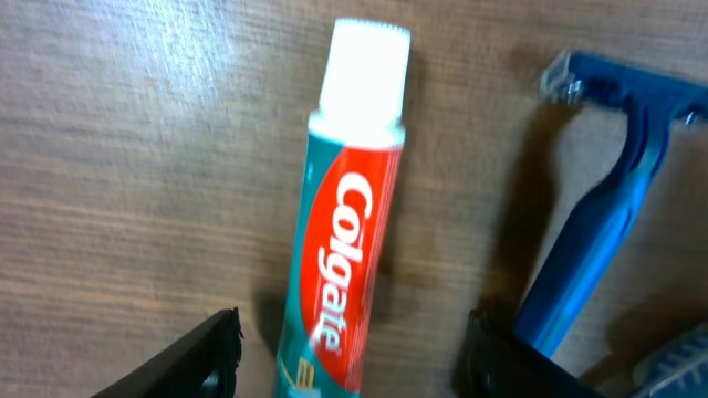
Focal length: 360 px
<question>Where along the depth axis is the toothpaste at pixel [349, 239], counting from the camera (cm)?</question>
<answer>8.0</answer>
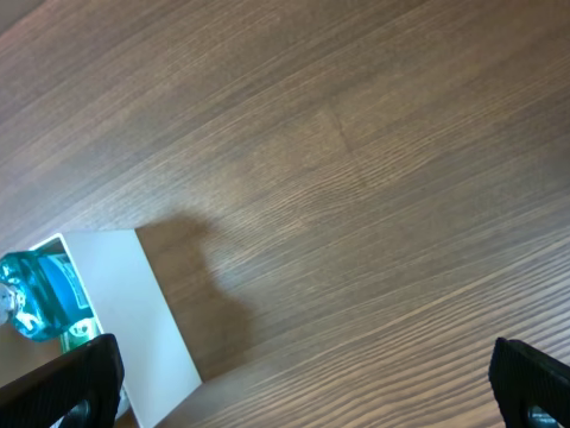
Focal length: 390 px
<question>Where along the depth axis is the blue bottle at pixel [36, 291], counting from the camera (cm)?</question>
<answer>31.8</answer>
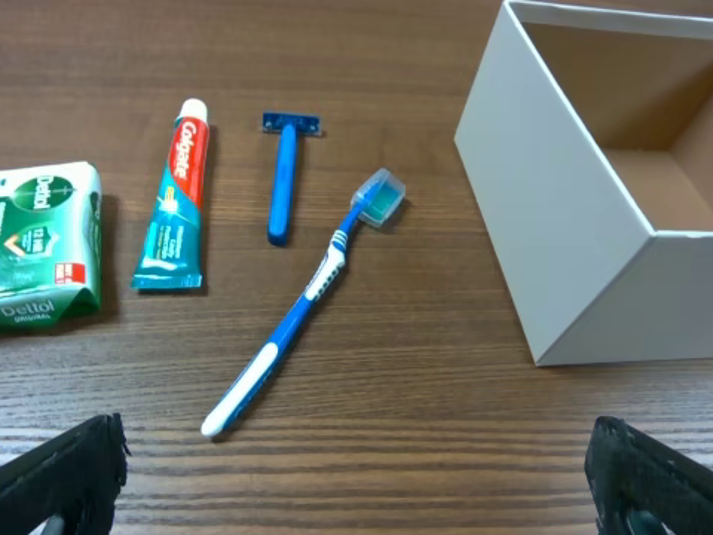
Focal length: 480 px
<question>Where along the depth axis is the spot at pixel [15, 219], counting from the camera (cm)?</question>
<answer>23.1</answer>
